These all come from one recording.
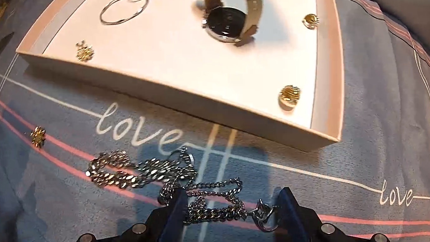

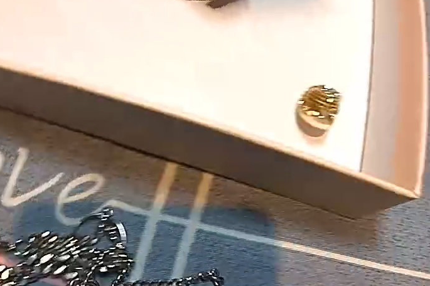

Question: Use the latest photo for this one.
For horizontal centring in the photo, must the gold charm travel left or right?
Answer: left

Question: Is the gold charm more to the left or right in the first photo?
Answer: right

